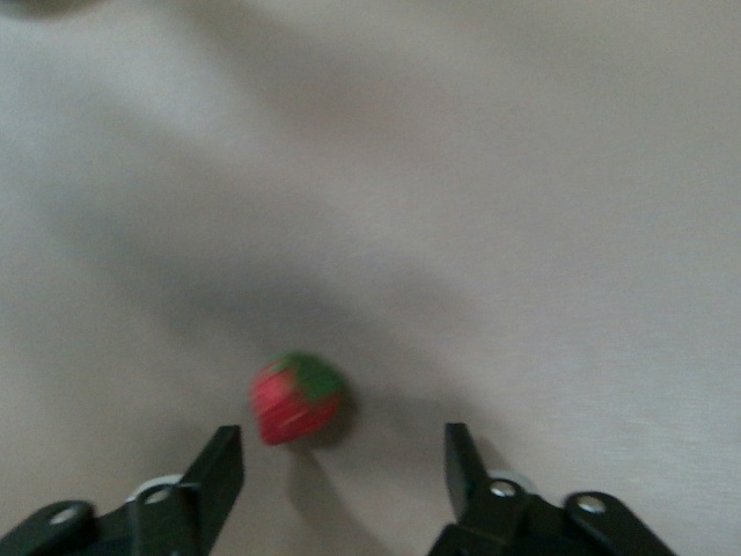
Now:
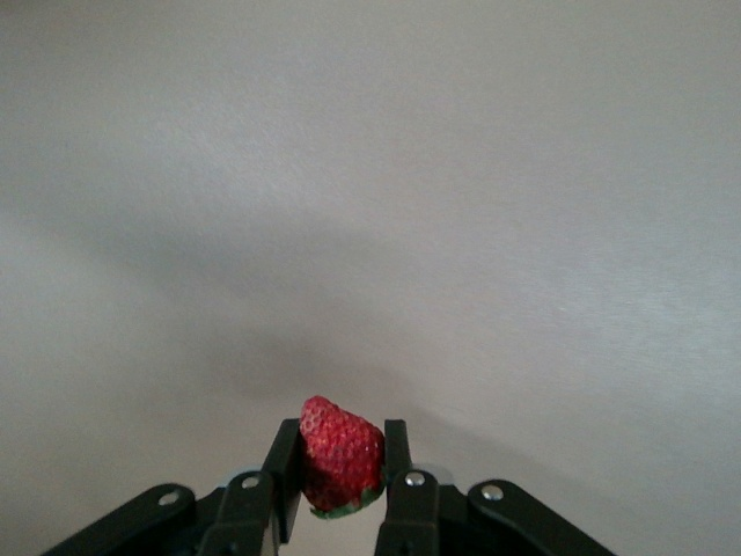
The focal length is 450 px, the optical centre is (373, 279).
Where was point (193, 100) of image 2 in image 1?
[221, 138]
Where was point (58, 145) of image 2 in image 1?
[77, 163]
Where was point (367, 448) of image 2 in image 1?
moved
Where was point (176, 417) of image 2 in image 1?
[105, 500]
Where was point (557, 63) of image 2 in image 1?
[653, 158]
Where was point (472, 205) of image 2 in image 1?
[518, 314]
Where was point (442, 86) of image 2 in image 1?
[503, 164]
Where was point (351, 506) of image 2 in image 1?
moved
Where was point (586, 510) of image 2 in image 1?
out of view
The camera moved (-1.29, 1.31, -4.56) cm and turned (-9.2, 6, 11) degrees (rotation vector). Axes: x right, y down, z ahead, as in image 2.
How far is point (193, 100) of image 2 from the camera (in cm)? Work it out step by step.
Same point in image 1: (221, 138)
Lens distortion: small
Without the rotation = (221, 138) rotated by (9.2, -6, -11) degrees = (120, 86)
Parallax in x = 120 − 193 = -73 px
Pixels from centre = 120 − 373 = -253 px
Depth = (focal length × move right − pixels from centre × move ahead) ÷ parallax = (450 × (-1.29) − (-253) × (-4.56)) ÷ (-73) = (-580.5 − 1153.68) ÷ (-73) = -1734.18 ÷ (-73) = 23.8 cm
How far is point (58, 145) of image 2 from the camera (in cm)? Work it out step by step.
Same point in image 1: (77, 163)
Lens distortion: small
Without the rotation = (77, 163) rotated by (9.2, -6, -11) degrees = (-40, 142)
Parallax in x = -40 − 58 = -98 px
Pixels from centre = -40 − 373 = -413 px
Depth = (focal length × move right − pixels from centre × move ahead) ÷ parallax = (450 × (-1.29) − (-413) × (-4.56)) ÷ (-98) = (-580.5 − 1883.28) ÷ (-98) = -2463.78 ÷ (-98) = 25.1 cm
